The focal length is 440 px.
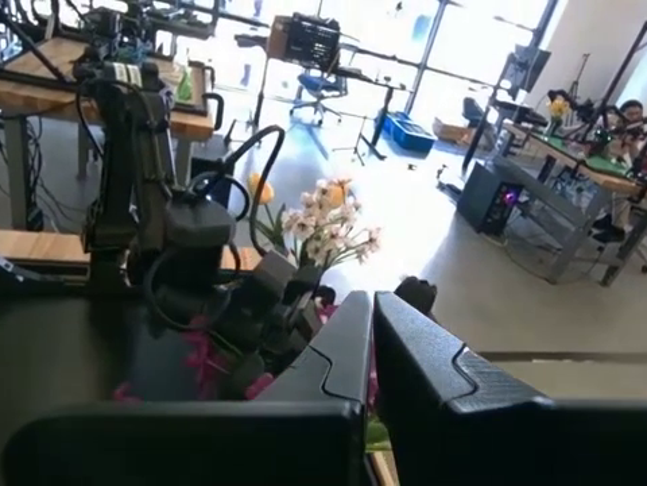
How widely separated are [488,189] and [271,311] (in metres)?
3.55

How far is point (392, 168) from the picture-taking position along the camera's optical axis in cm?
473.6

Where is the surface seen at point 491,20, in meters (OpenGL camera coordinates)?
(1.916, 2.526, -4.880)

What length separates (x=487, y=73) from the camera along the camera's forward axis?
16.970 feet

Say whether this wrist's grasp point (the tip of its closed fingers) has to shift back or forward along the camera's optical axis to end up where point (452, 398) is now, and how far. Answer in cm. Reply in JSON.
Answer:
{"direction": "back", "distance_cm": 5.0}

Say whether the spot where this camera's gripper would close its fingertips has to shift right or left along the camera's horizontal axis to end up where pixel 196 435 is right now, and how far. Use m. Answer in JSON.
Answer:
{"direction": "left", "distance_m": 0.024}

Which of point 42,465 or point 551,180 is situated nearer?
point 42,465

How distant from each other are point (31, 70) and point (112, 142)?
1.41 metres

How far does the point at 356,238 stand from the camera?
0.58m

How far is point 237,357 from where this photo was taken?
41.7 cm

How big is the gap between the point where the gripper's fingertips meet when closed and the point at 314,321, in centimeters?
33.6

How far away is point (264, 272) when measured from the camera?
389mm

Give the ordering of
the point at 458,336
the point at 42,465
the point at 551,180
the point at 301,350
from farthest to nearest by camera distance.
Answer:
the point at 551,180
the point at 458,336
the point at 301,350
the point at 42,465

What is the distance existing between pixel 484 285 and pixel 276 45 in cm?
289.9

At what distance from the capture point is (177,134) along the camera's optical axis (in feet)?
5.54

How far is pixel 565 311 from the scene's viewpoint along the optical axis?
2.93 m

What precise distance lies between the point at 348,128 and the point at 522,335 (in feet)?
11.43

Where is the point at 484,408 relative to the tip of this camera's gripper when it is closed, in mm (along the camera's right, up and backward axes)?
(6, -3, 55)

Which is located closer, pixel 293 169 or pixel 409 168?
pixel 293 169

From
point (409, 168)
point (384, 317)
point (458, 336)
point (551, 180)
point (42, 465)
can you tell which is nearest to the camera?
point (42, 465)

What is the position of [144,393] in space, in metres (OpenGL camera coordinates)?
(-0.254, -0.215, -0.634)

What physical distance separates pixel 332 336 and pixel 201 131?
1.74 metres

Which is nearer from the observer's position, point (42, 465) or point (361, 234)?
point (42, 465)

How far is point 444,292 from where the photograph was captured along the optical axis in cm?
276.9

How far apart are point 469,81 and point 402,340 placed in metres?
5.68

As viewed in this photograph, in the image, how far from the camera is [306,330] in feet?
1.40

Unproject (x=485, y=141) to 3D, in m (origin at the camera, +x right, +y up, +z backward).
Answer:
(1.895, 1.185, -5.027)
